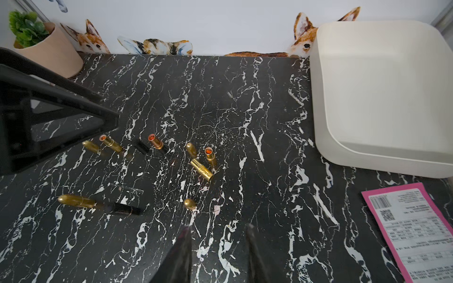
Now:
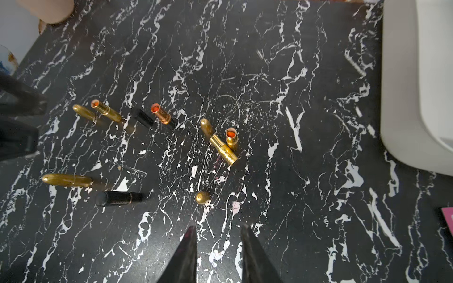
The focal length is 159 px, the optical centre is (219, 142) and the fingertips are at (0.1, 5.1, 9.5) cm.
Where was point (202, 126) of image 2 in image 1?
[188, 149]
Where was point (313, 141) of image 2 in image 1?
[271, 153]
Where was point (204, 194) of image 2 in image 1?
[192, 200]
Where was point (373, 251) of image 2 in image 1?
[320, 230]
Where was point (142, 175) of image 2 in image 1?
[140, 192]
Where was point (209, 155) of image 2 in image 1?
[194, 171]
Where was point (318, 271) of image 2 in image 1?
[282, 252]
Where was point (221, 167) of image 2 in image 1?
[204, 180]
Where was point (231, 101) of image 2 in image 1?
[209, 129]
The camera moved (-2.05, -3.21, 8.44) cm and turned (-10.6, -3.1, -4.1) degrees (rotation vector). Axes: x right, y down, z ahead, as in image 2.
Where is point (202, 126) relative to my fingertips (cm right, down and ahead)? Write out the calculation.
Match in image 1: (188, 149)
Lens distortion: small
Corrected for the turn = (188, 149) rotated by (10.6, 3.1, 4.1) degrees = (197, 118)
Disparity in y = 118 − 126 = -8 px, too small to triangulate
Estimated depth ≈ 27.6 cm
Right of the camera ≈ -3.0 cm
Down from the camera ≈ -2.6 cm
Offset = (right, down, depth) − fingertips = (-3.0, -2.6, 27.6) − (0.1, 5.1, 9.5) = (-3.1, -7.7, 18.1) cm
Between the fingers? no
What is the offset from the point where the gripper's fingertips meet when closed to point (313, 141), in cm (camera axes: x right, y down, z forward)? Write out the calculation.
Match in image 1: (271, 153)
Lens distortion: small
Corrected for the turn = (271, 153) rotated by (10.6, 3.1, 4.1) degrees = (281, 128)
Disparity in x = 281 − 313 = -32 px
Pixels from centre = 281 − 219 = 62 px
Depth = (focal length × move right − pixels from centre × move ahead) / disparity = (159 × (-2.05) − 62 × 8.44) / (-32) = (-325.95 − 523.28) / (-32) = -849.23 / (-32) = 26.5 cm
Right of the camera = (x − centre x) × depth / focal length = (313 − 219) × 26.5 / 159 = 15.7 cm
Down from the camera = (y − centre y) × depth / focal length = (141 − 142) × 26.5 / 159 = -0.2 cm
Offset = (right, down, depth) − fingertips = (15.7, -0.2, 26.5) − (0.1, 5.1, 9.5) = (15.6, -5.3, 17.0) cm
Between the fingers? no
